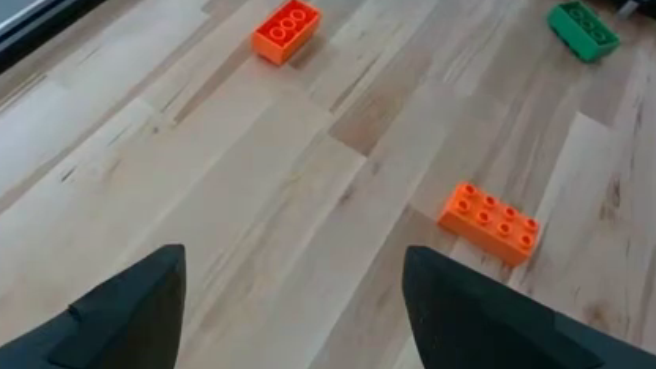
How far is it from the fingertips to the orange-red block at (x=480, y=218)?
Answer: 29.0 centimeters.
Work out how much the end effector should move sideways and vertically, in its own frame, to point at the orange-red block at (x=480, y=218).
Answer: 14.6 centimeters right / 9.1 centimeters down.
